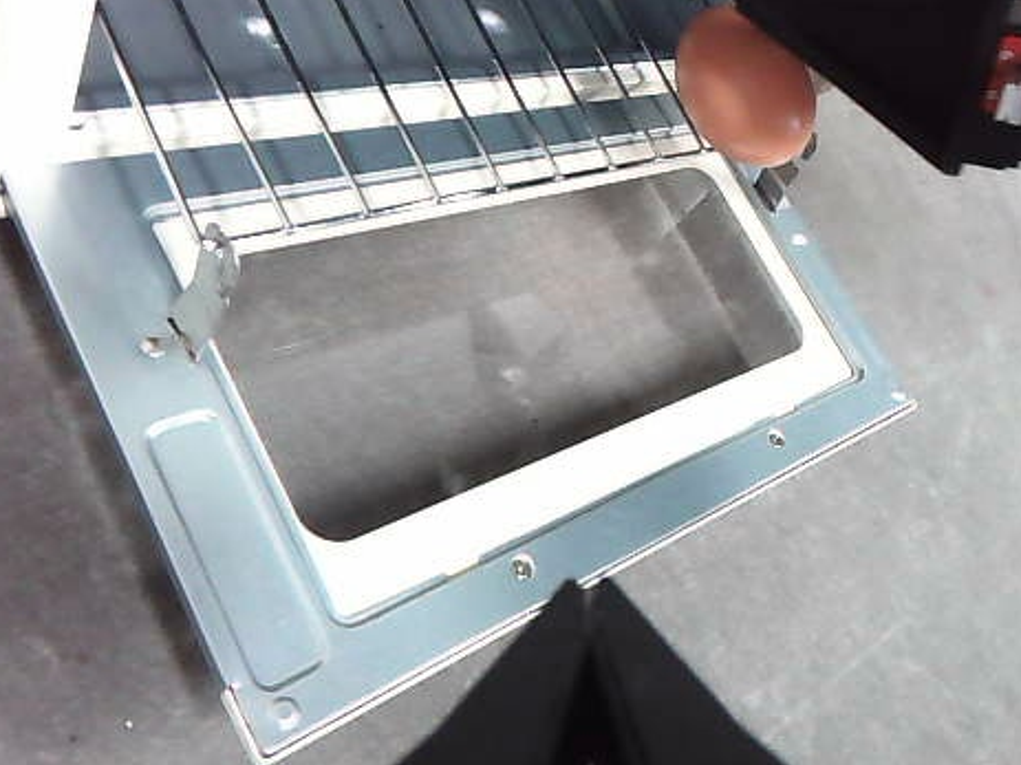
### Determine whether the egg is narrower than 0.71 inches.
No.

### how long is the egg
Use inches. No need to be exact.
2

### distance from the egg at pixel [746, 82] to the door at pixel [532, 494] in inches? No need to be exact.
6

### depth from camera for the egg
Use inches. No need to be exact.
12

